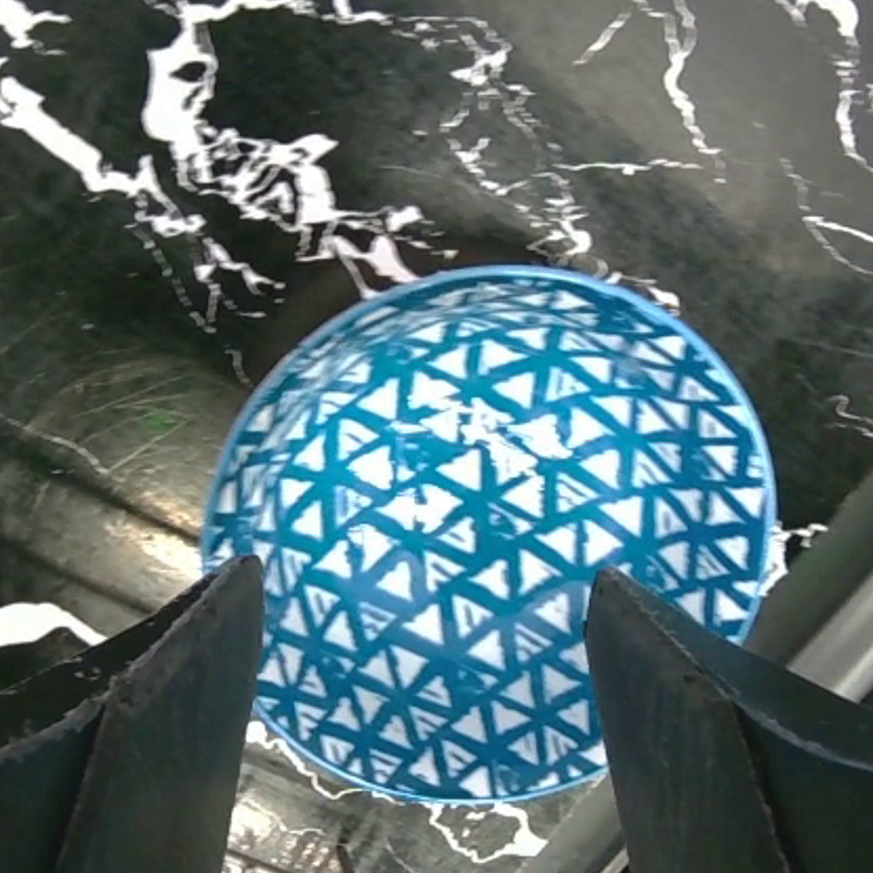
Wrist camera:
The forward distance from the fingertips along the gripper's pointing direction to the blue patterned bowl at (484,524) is 1.8 inches.
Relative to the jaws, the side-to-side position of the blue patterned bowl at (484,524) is 0.6 inches right.
